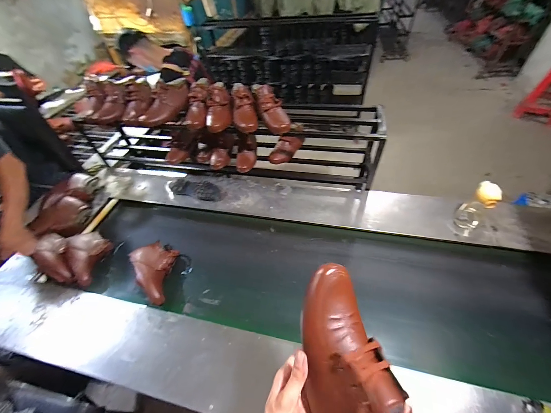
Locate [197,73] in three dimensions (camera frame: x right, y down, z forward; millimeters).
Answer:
(-485, -823, 1502)

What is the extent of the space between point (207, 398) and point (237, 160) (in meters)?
0.97

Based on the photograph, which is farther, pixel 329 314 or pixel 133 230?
pixel 133 230

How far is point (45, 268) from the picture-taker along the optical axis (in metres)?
1.00

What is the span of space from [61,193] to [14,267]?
37.9 centimetres

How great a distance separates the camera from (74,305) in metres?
0.97

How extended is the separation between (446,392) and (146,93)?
1.67m

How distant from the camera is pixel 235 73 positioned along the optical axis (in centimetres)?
240.6

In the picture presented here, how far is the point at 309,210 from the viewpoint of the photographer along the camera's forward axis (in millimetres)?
1143

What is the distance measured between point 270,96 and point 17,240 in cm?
132.1

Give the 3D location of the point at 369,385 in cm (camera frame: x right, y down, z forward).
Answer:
(12.7, 24.3, 32.8)

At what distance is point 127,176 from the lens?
1.44 metres

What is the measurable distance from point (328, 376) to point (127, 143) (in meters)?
1.80

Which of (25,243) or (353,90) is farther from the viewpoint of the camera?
(353,90)

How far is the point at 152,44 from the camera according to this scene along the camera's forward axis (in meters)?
1.60

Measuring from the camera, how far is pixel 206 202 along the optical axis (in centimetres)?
120.7

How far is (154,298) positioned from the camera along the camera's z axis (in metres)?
0.89

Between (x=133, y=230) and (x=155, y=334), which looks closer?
(x=155, y=334)

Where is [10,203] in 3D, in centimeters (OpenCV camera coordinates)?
(-116.6, -1.3, 106.6)

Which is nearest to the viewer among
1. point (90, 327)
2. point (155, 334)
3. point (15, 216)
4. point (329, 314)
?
point (329, 314)

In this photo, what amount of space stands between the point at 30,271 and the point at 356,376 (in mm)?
1323

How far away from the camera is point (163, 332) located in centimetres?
87.2

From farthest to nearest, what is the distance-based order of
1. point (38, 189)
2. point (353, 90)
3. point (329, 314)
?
point (353, 90) > point (38, 189) > point (329, 314)
